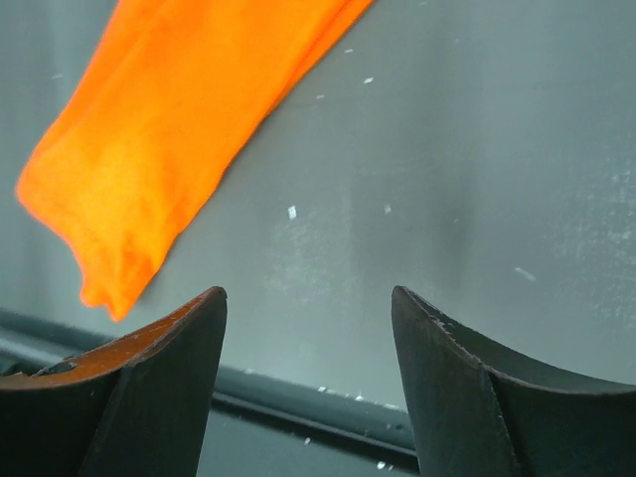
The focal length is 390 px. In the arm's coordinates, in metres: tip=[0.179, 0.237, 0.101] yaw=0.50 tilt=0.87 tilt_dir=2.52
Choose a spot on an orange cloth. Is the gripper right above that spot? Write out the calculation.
Orange cloth: at (186, 75)
Spot straight below the gripper: (379, 261)
Error right in the image ≈ -0.127 m
Error up in the image ≈ 0.116 m
Image right, in the arm's axes = (cos(yaw), sin(yaw)) = (cos(0.50), sin(0.50)) = (0.878, 0.479)
Image up, in the arm's axes = (-sin(yaw), cos(yaw)) = (-0.479, 0.878)
Move = error right · image right + error up · image up = -0.127 · (0.878, 0.479) + 0.116 · (-0.479, 0.878) = (-0.167, 0.041) m
Target = tip + move = (0.179, 0.237) + (-0.167, 0.041) = (0.012, 0.278) m
Length of the move = √((-0.167)² + 0.041²) = 0.172 m
Lined up (within 0.02 m)? 0.172 ≥ 0.02, so no
